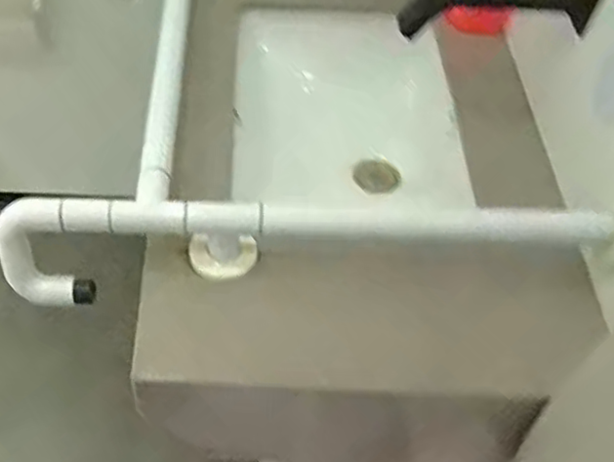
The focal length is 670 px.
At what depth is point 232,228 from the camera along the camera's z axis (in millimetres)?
704

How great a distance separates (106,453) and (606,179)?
1070mm

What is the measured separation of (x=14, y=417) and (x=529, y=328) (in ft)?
3.533

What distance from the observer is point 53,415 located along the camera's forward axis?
4.548ft

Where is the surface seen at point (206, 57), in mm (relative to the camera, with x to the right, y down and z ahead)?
(-167, -278, 1109)

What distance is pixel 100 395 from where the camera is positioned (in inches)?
55.18

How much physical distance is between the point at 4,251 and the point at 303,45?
605 mm

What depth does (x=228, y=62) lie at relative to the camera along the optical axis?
1.111 metres

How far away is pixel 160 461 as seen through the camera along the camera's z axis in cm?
136.0

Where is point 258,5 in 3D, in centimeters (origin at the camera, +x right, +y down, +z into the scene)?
(-8.2, -34.9, 109.6)

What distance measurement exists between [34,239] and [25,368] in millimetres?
292

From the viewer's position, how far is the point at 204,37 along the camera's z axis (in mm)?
1100

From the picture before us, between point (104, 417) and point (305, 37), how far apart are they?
87.5 centimetres

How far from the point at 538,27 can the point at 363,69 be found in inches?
9.93

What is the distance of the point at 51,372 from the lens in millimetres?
1414

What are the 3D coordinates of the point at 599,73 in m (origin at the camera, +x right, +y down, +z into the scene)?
(0.373, -0.198, 0.957)

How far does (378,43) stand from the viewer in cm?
110.5

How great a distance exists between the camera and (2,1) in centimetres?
138.2
